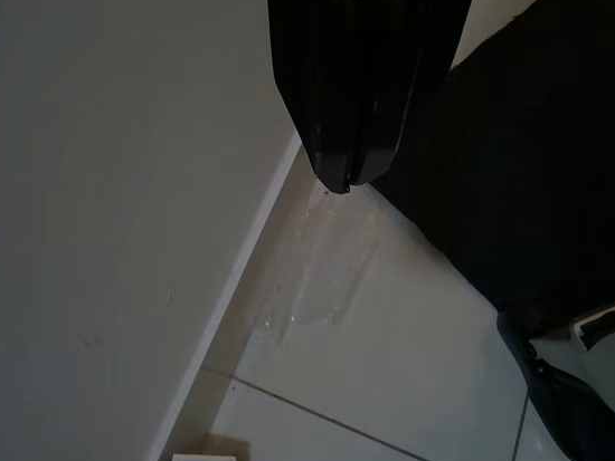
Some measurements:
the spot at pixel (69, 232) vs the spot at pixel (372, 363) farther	The spot at pixel (372, 363).
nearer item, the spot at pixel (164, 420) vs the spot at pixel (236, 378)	The spot at pixel (164, 420).
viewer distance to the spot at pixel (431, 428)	22 inches.
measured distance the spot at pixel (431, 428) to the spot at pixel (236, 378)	11 inches.
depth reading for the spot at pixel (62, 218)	13 inches.
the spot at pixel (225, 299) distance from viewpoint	23 inches.
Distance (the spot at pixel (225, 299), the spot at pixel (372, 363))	9 inches.
